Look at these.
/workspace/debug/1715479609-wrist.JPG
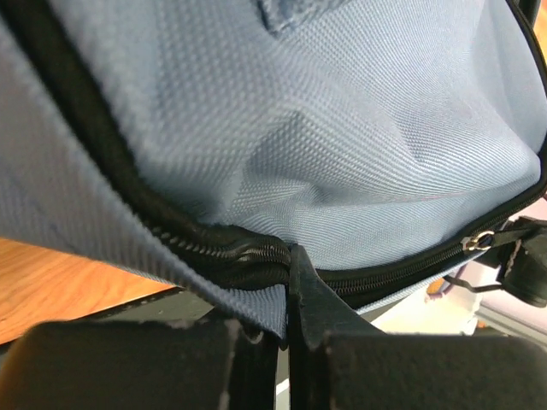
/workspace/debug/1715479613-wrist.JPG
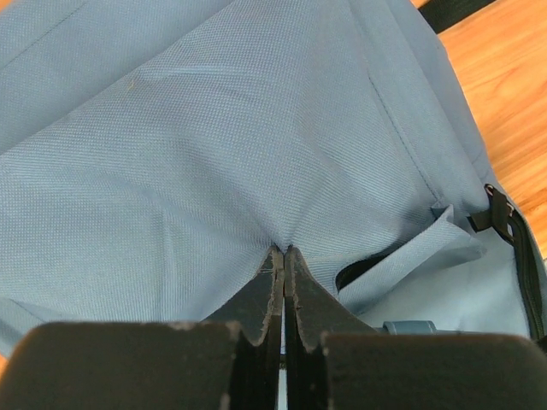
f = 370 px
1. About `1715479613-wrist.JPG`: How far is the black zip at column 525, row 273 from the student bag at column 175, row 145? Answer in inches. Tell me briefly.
The distance is about 9.2 inches.
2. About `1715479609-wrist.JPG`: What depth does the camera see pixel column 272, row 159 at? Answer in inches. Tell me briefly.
3.5 inches or so.
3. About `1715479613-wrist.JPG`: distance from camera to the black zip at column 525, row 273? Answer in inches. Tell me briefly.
Its depth is about 9.2 inches.
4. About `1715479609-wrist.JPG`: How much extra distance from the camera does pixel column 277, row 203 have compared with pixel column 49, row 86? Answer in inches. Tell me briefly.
My estimate is 2.0 inches.
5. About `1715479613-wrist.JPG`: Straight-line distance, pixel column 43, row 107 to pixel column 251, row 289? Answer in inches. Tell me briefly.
roughly 6.0 inches
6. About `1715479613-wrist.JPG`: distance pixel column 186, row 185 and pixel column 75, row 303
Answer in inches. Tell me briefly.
Roughly 2.8 inches in a straight line.
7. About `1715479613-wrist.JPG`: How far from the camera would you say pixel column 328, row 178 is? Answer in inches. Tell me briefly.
That's 6.2 inches.
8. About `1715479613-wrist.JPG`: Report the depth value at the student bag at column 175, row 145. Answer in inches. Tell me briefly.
Depth: 5.9 inches.
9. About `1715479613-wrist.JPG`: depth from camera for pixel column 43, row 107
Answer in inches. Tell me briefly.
Depth: 7.2 inches.
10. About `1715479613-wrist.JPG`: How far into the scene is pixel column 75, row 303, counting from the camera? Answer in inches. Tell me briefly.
About 6.4 inches.
